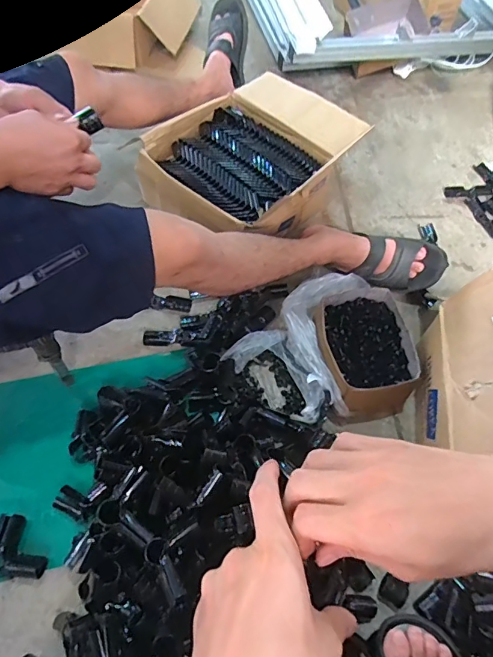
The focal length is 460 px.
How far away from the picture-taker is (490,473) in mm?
272

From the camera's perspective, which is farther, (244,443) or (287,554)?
(244,443)

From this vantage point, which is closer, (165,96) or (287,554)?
(287,554)

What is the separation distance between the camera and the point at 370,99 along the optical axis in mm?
1318

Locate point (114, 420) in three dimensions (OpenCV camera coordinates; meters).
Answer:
(-0.203, 0.142, 0.713)

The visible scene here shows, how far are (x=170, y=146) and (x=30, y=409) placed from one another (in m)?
0.619

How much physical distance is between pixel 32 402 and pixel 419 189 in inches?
38.50

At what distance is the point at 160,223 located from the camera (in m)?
0.583

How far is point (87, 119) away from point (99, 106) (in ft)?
1.227

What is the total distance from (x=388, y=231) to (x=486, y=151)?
439 mm

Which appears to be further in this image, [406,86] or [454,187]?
[406,86]

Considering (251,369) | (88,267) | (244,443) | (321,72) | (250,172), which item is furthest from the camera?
(321,72)

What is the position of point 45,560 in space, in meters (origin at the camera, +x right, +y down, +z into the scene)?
(-0.287, 0.330, 0.659)

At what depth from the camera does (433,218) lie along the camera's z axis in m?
1.076

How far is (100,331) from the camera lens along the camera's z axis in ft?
2.912

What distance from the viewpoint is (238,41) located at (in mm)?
1179

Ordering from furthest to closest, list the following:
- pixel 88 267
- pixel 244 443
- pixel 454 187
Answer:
pixel 454 187
pixel 244 443
pixel 88 267

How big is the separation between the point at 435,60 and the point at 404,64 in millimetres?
102

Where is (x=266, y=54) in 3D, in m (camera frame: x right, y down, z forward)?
(0.061, -0.831, 1.400)

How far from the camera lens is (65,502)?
2.276 feet

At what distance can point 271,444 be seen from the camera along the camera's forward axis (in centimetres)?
69.5

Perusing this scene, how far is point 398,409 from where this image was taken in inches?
32.37

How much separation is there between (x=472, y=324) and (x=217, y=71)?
0.889 m
